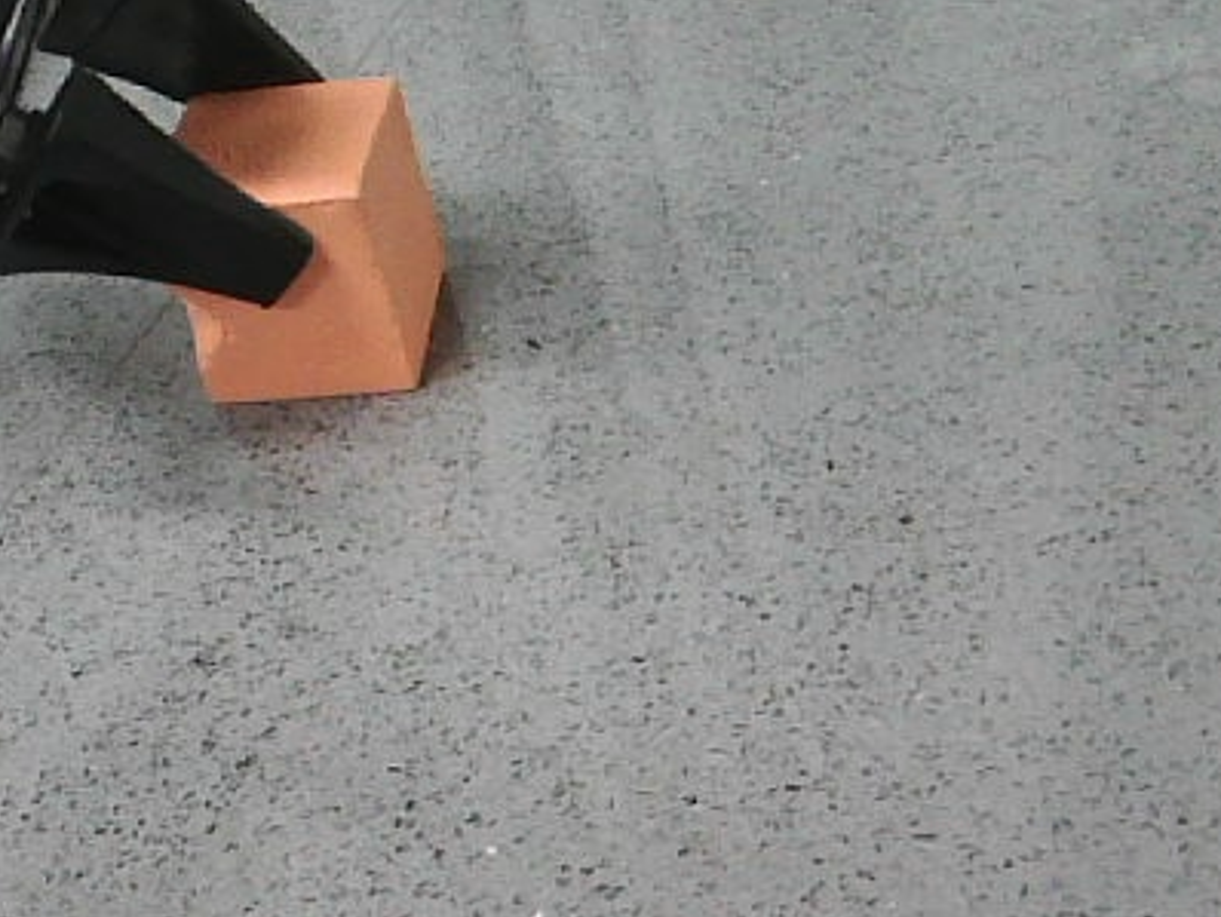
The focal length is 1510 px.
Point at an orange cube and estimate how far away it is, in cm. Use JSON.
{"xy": [323, 151], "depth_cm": 38.9}
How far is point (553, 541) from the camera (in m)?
0.369
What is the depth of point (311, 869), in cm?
31.3
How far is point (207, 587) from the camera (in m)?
0.377
